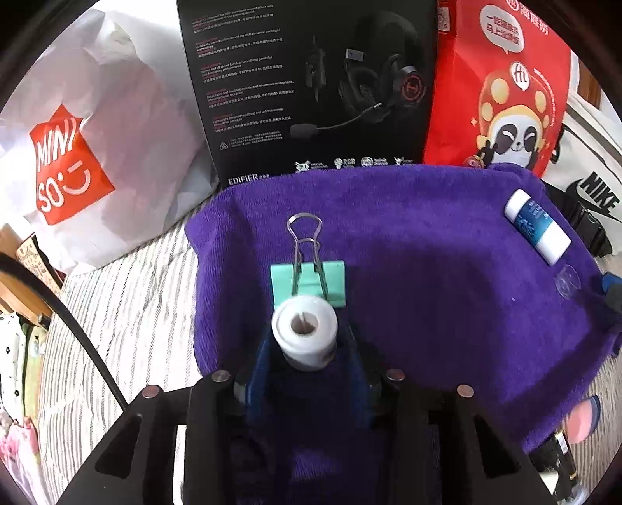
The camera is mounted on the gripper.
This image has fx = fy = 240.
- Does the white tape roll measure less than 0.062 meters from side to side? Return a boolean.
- True
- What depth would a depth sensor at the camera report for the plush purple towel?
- 0.132 meters
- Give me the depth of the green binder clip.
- 0.132 meters
